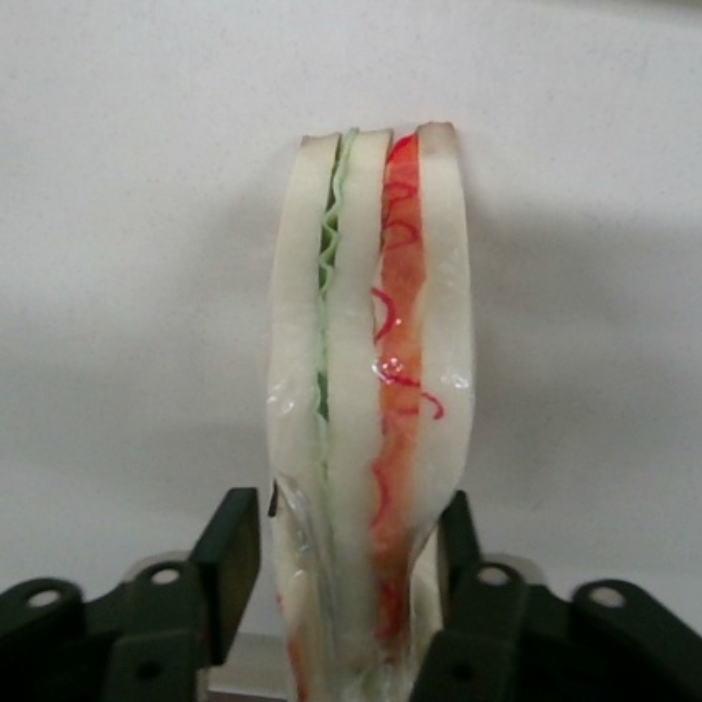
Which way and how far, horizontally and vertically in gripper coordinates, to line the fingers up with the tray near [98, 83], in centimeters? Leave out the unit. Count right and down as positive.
-7.7, -11.5
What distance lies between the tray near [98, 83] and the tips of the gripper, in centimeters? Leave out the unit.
14.6
